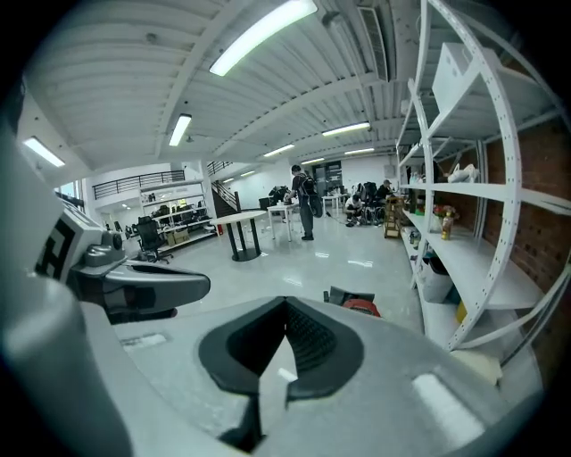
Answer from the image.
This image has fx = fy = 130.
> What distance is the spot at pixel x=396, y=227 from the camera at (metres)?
2.40
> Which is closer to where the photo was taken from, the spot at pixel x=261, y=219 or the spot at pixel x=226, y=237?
spot at pixel x=226, y=237
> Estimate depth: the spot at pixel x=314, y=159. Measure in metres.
4.91
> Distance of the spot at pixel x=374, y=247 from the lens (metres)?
2.05
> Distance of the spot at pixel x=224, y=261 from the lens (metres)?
2.23
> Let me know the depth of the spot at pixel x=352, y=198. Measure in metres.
3.59
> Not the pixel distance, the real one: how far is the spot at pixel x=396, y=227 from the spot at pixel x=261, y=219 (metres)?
4.76
